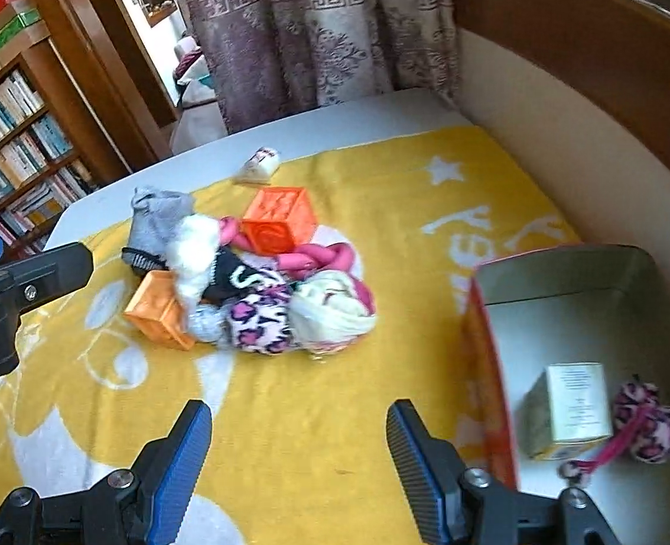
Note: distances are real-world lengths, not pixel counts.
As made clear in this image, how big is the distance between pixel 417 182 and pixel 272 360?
25.7cm

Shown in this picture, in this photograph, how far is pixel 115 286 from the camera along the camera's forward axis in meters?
0.394

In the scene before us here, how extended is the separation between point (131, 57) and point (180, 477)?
2801 mm

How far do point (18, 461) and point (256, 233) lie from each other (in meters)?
0.380

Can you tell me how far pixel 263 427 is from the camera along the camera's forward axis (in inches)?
9.83

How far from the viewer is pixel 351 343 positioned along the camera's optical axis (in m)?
0.285

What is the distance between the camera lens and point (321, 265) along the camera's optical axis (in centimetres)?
33.1

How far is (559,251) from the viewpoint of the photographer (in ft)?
0.779

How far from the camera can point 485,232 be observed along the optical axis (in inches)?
13.26

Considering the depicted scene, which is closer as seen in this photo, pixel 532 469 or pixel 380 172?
pixel 532 469

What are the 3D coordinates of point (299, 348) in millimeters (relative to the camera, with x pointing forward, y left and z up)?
(290, 28, -61)

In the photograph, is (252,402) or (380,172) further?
(380,172)

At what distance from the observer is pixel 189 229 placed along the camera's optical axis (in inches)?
10.03

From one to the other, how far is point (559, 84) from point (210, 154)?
528mm

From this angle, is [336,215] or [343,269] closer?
[343,269]

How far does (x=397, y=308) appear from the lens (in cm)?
30.1

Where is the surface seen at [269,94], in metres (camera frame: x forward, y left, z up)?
(0.656, 0.121, 0.359)

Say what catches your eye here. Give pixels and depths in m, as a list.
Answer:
- small pale carton [572,408]: 0.172 m
- yellow blanket [335,442]: 0.234 m
